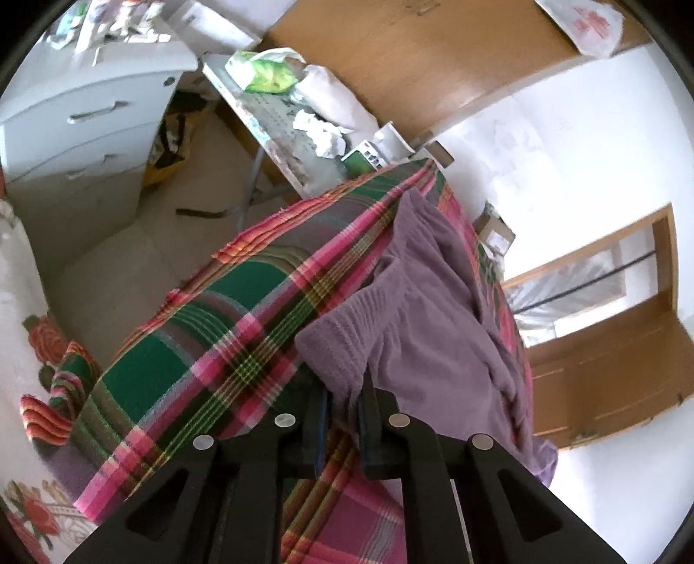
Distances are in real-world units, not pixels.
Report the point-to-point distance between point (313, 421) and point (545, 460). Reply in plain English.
~67.4 cm
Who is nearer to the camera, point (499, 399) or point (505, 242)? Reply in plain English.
Point (499, 399) is closer.
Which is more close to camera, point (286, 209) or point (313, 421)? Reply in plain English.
Point (313, 421) sits closer.
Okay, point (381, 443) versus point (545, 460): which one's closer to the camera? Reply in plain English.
Closer: point (381, 443)
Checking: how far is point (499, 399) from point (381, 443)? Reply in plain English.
About 33.3 cm.
